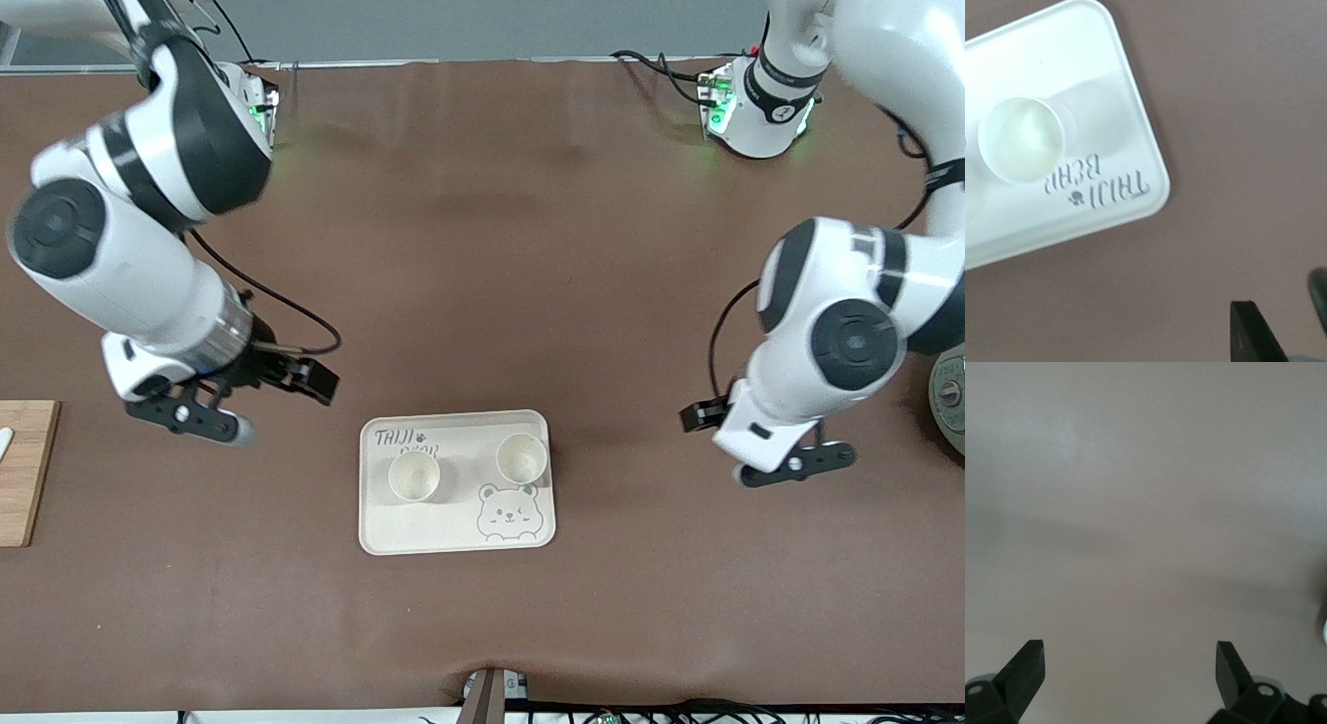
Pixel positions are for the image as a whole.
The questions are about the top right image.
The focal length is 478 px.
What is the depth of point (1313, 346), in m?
0.47
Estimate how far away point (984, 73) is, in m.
0.48
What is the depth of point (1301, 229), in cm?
45.4
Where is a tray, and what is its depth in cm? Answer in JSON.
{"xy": [1093, 48], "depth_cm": 45.9}
